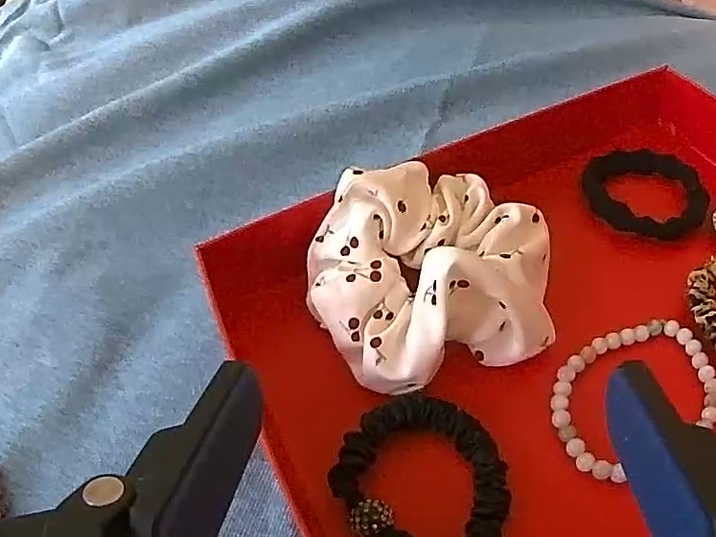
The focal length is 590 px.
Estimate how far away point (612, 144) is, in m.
0.278
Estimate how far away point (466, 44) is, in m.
0.368
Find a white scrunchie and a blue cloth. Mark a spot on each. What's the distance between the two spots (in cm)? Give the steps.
White scrunchie: pixel (506, 325), depth ~ 18.6 cm
Blue cloth: pixel (6, 294), depth ~ 22.2 cm
Difference in the image plane ~ 22.5 cm
Depth difference = 22.2 - 18.6 = 3.6 cm
Total distance = sqrt(difference in the image plane**2 + depth difference**2) = sqrt(22.5**2 + 3.6**2) = 22.8 cm
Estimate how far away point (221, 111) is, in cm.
31.9
